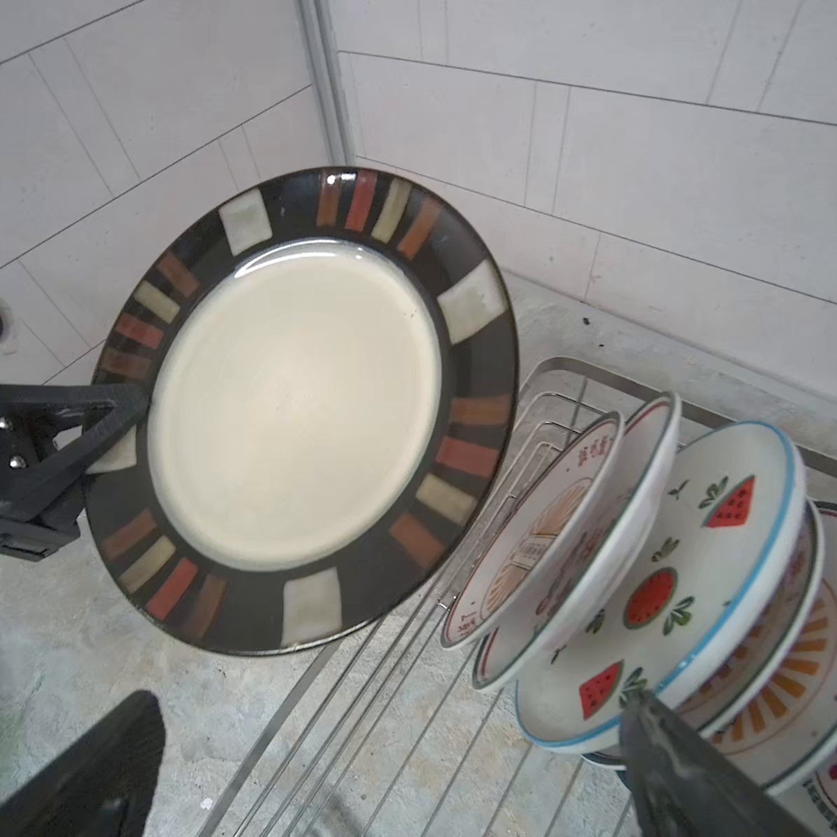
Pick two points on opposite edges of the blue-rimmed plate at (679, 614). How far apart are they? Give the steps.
Actual size ≈ 16.8 cm
Edge pixels: (563, 751), (788, 438)
Size in the image = √((788 - 563)² + (751 - 438)²) = 385 px
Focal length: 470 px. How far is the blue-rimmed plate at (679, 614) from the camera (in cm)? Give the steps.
Depth = focal length × actual size / size in the image = 470 × 16.8 / 385 = 20.5 cm
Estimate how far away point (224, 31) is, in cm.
54.5
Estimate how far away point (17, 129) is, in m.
0.462
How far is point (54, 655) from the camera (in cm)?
42.9
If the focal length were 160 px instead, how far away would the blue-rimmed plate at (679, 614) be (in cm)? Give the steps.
Depth = focal length × actual size / size in the image = 160 × 16.8 / 385 = 7.0 cm
